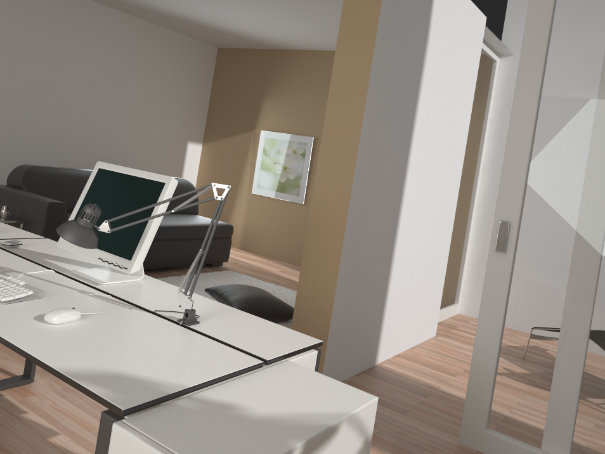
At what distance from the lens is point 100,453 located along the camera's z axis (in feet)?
4.11

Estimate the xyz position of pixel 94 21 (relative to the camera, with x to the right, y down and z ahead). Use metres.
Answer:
(-2.29, -2.25, 5.90)

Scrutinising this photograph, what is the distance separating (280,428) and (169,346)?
0.47m

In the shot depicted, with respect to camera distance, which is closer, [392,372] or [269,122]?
[392,372]

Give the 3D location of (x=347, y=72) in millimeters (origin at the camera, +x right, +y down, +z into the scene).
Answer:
(257, -883, 3123)

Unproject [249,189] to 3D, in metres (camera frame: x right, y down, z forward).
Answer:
(-0.68, -0.49, 7.21)

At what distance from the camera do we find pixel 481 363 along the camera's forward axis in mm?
2858

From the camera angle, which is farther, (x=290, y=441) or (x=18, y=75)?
(x=18, y=75)

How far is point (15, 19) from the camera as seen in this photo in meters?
5.22

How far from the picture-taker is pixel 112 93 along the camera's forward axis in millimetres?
6302

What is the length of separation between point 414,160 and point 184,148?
14.3 ft

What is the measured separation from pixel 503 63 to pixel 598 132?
10.4 feet

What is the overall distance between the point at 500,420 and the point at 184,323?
179 centimetres

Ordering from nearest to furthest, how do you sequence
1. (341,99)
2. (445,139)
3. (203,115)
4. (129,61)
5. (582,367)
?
(582,367) < (341,99) < (445,139) < (129,61) < (203,115)

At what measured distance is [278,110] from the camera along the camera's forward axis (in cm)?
695

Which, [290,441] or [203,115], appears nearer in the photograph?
[290,441]

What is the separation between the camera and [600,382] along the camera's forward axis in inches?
102

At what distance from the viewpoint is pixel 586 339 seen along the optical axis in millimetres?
2612

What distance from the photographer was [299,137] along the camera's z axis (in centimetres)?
674

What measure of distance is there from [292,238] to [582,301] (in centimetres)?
447

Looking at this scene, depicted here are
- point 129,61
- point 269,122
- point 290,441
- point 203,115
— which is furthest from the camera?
point 203,115

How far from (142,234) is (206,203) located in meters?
5.62

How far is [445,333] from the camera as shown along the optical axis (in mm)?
4924
